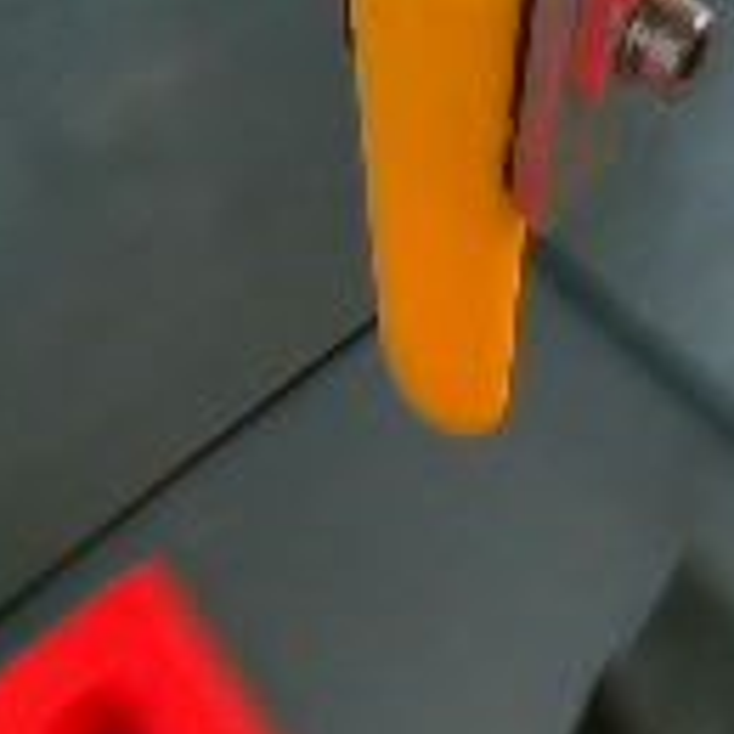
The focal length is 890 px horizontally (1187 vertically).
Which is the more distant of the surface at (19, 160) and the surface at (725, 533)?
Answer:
surface at (725, 533)
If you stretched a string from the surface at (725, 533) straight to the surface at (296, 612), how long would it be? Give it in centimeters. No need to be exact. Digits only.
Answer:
24
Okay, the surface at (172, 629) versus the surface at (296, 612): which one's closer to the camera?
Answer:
surface at (172, 629)
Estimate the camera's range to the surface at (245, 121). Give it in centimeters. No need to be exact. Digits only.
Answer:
49
